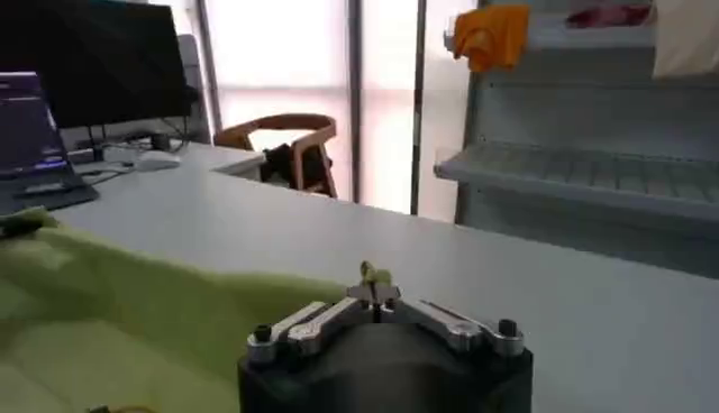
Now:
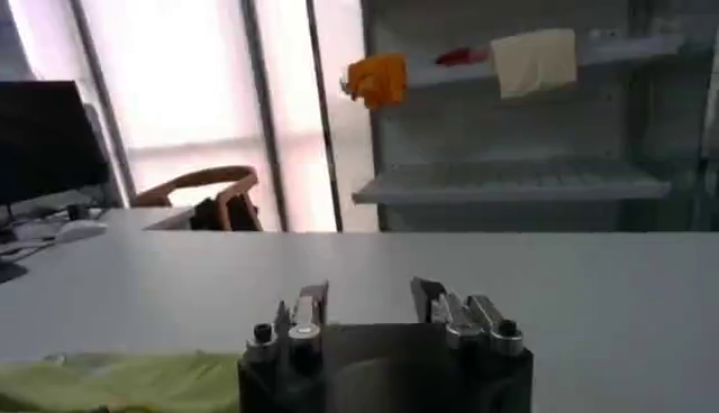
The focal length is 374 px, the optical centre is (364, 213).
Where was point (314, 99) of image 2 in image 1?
[409, 52]
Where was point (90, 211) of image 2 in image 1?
[170, 142]
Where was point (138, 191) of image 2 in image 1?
[223, 127]
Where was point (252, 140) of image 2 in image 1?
[338, 90]
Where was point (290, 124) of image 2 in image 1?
[379, 76]
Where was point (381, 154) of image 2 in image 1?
[474, 124]
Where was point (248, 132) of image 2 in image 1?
[335, 81]
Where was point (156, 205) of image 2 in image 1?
[232, 146]
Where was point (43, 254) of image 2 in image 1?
[120, 180]
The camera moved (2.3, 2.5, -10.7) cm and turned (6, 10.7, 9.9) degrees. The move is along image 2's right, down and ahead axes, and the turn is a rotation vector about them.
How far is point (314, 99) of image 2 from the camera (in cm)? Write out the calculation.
Same point in image 1: (409, 52)
Lens distortion: small
Corrected for the turn = (409, 52) rotated by (-6, -10.7, -9.9) degrees = (315, 97)
Parallax in y = 97 - 99 = -2 px, too small to triangulate
Depth by eye ≈ 186.0 cm
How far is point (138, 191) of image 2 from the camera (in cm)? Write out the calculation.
Same point in image 1: (223, 127)
Lens distortion: small
Corrected for the turn = (223, 127) rotated by (-6, -10.7, -9.9) degrees = (129, 195)
Parallax in x = 129 - 138 = -9 px, too small to triangulate
Depth by eye ≈ 250.0 cm
